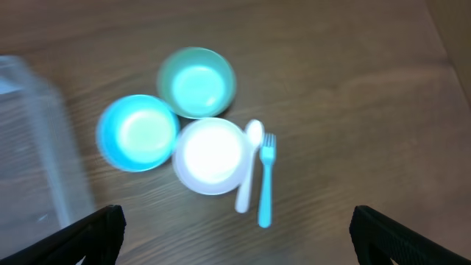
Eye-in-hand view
Query: For alignment with the blue fork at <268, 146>, would you move the gripper left or right?
Result: To line up with the blue fork, the gripper must shift right.
Query: Is the gripper going to be short of the light-blue round bowl at <137, 127> even after moving 800 mm in the direction it points? Return a boolean.
Result: false
Query: In this image, how far are the gripper's fingertips from the spoon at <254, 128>?
Result: Straight-line range from the fingertips to the spoon: 335 mm.
Query: Looking at this photo, what's the depth of the blue fork?
Result: The z-distance from the camera to the blue fork is 425 mm.
Query: Sideways move to line up with the light-blue round bowl at <137, 127>, please.
Result: The left-right offset of the light-blue round bowl at <137, 127> with respect to the end effector is 169 mm left.
